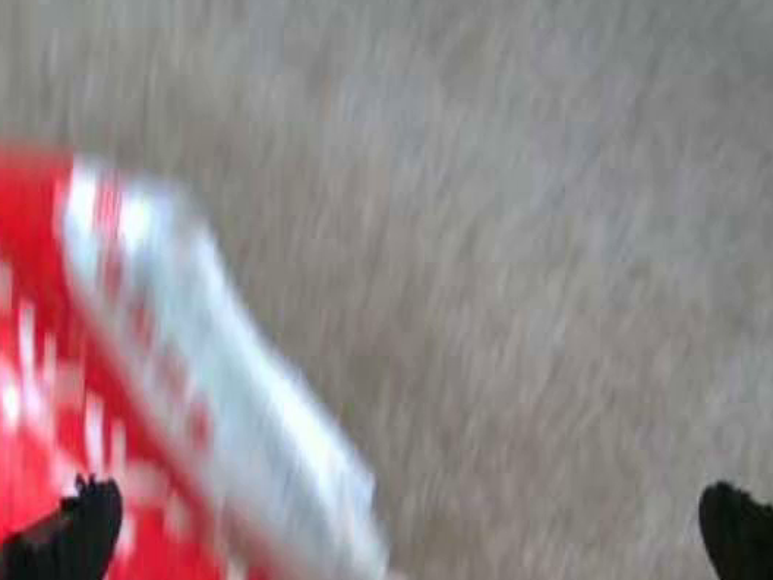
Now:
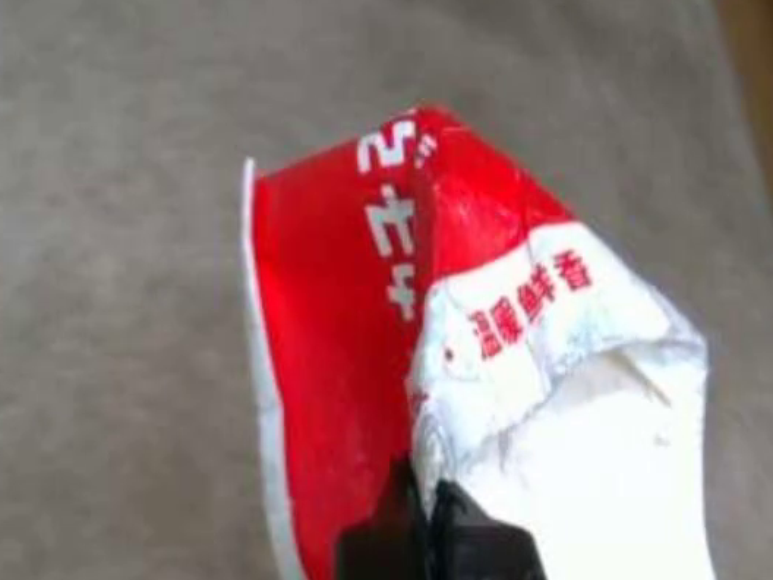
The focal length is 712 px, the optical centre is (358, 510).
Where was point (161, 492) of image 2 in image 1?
[619, 502]
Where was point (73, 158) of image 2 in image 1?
[601, 105]
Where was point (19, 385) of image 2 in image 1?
[526, 334]
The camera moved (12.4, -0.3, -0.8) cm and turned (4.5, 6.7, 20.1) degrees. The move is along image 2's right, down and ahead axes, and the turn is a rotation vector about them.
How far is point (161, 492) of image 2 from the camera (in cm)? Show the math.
In image 1: (619, 502)
Lens distortion: small
Without the rotation = (619, 502) rotated by (-4.5, -6.7, -20.1) degrees = (521, 484)
Parallax in x = 521 - 161 = 360 px
Pixels from centre = 521 - 358 = 163 px
Depth = (focal length * move right - pixels from centre * move ahead) / parallax = (712 * 12.4 - 163 * (-0.8)) / 360 = (8828.8 - (-130.4)) / 360 = 8959.2 / 360 = 24.9 cm
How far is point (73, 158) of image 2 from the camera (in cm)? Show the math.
In image 1: (601, 105)
Lens distortion: small, but non-square pixels can throw off triangulation
Estimated depth: about 26.4 cm
